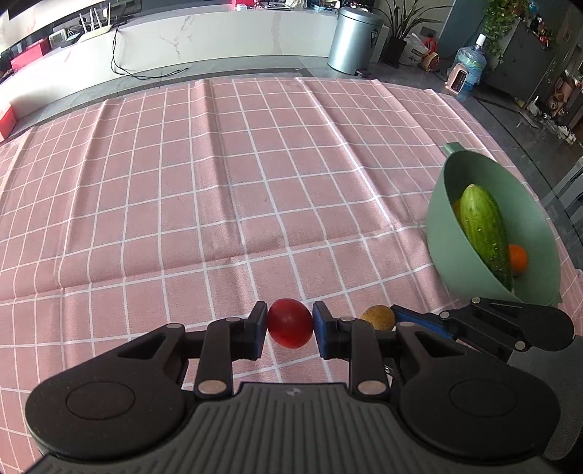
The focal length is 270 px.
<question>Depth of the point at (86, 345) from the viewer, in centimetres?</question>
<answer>roughly 17.0 centimetres</answer>
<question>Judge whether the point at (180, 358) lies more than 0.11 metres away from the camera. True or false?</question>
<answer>false</answer>
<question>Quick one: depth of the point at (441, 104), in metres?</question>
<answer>roughly 0.480 metres</answer>
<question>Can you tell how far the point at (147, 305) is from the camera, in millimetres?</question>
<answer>roughly 199 millimetres</answer>
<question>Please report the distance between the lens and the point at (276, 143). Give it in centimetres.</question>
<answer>roughly 31.6 centimetres</answer>
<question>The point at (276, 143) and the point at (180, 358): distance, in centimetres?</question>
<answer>roughly 28.6 centimetres</answer>
